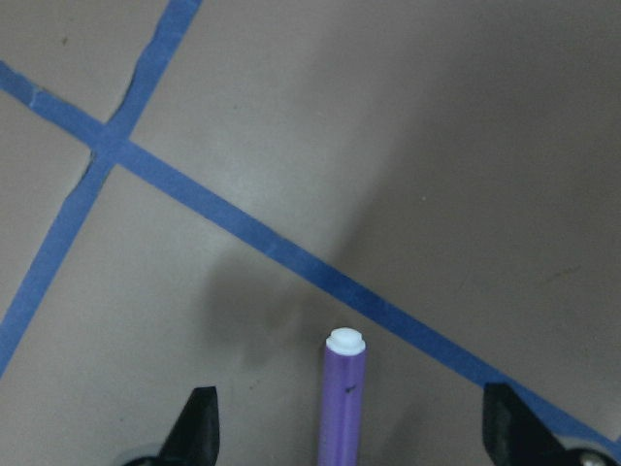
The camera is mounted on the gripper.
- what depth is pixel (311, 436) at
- 7.5 inches.
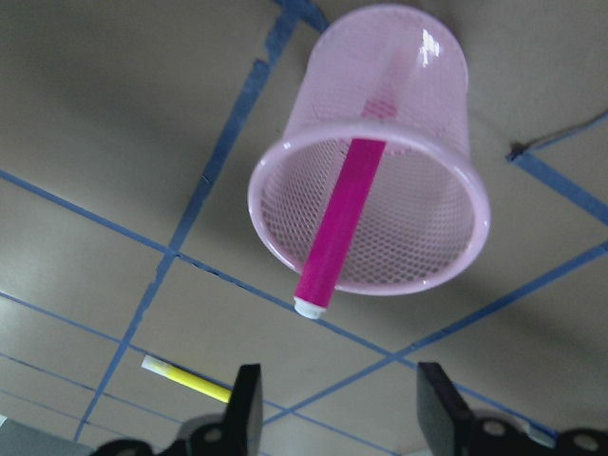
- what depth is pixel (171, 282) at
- 16.6 inches.
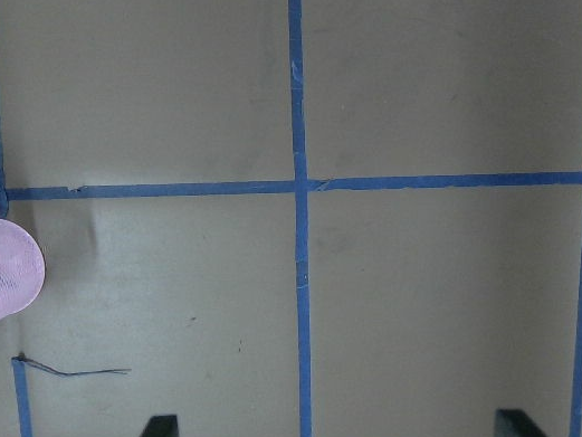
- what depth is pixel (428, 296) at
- 17.2 inches.
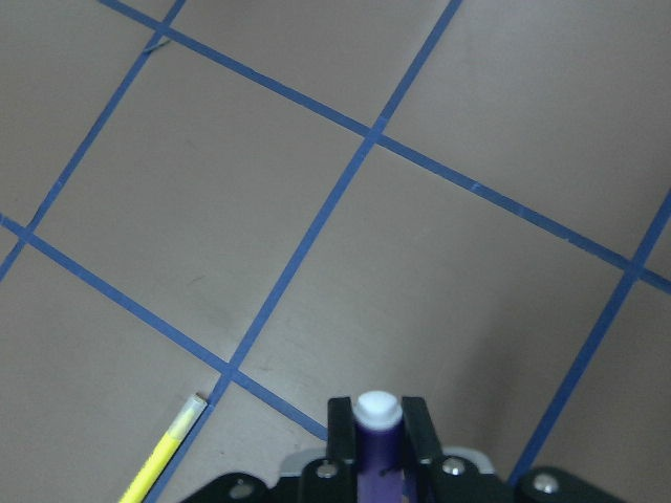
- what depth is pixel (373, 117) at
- 17.1 inches.
